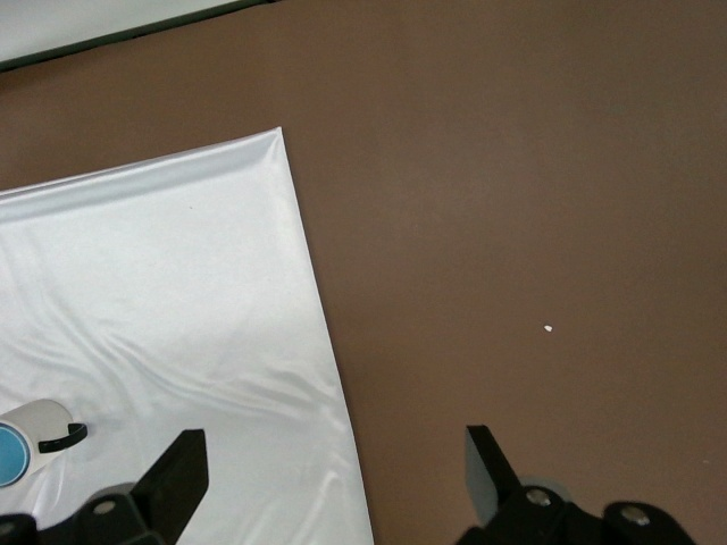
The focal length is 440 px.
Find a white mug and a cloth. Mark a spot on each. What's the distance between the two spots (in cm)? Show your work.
White mug: at (39, 430), depth ≈ 56.2 cm
Cloth: at (163, 312), depth ≈ 62.1 cm
Offset in the image plane ≈ 19.9 cm
Depth offset = 62.1 - 56.2 = 5.9 cm
Straight-line distance = √(offset in the image plane² + depth offset²) = √(19.9² + 5.9²) = 20.8 cm
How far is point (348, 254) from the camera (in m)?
0.613
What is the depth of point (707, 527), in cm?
62.5
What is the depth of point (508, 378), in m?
0.618
